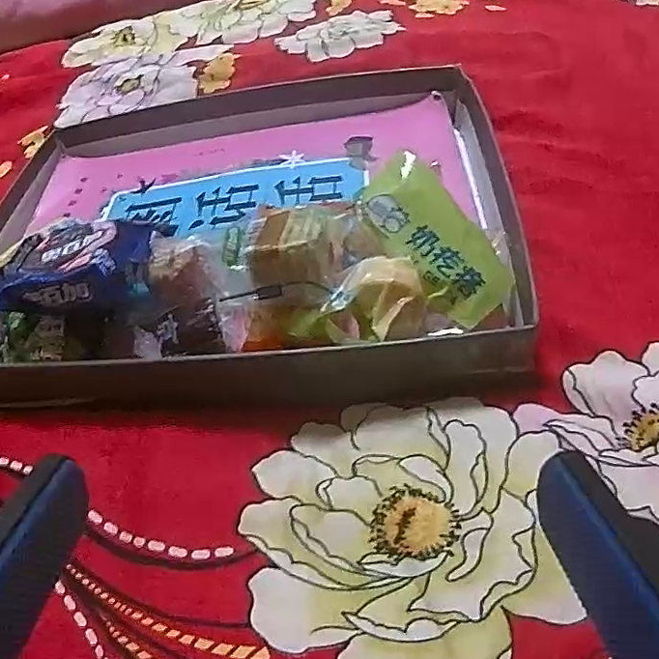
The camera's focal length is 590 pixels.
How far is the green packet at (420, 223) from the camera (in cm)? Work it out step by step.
Real span ≈ 7.7 cm
Edge pixels: (380, 172), (491, 313)
Apparent span = √((491 − 380)² + (313 − 172)²) = 179 px
Depth = focal length × real span / apparent span = 590 × 7.7 / 179 = 25.4 cm
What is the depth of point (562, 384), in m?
0.221
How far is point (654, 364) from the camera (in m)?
0.207
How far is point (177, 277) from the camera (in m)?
0.252
